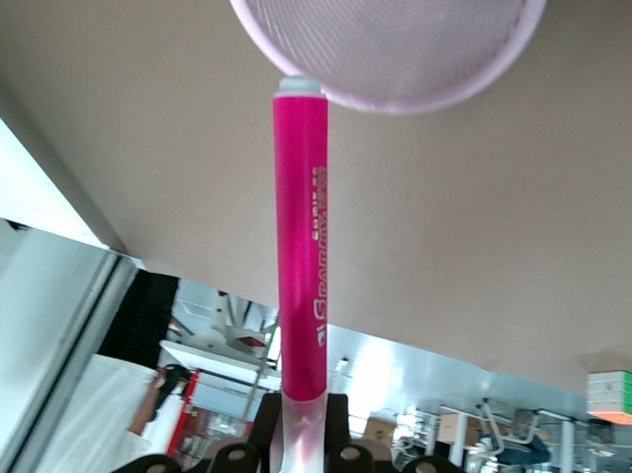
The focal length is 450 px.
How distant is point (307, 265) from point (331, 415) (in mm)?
52

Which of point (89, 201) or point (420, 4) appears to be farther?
point (89, 201)

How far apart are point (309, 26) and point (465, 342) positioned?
0.622 meters

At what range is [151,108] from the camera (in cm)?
36.4

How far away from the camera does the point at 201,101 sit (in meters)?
0.338

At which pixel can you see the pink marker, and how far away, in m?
(302, 245), 0.123 m

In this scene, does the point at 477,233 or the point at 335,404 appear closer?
the point at 335,404

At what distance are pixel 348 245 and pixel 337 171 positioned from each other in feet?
0.441

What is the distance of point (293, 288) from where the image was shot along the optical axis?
12.6cm

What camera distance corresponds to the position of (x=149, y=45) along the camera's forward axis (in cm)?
30.1

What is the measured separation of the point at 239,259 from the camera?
0.621m

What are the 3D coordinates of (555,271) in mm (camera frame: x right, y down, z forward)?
(224, 33, 410)

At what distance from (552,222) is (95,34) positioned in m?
0.358

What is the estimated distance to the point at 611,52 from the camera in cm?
21.3

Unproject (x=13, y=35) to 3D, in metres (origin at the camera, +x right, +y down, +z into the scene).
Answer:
(-0.218, -0.145, 0.334)

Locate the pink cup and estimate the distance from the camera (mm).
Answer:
(387, 37), 165 mm

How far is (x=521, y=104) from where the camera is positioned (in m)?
0.256

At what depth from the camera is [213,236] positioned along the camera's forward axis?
0.572 meters

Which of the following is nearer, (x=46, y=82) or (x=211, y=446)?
(x=211, y=446)
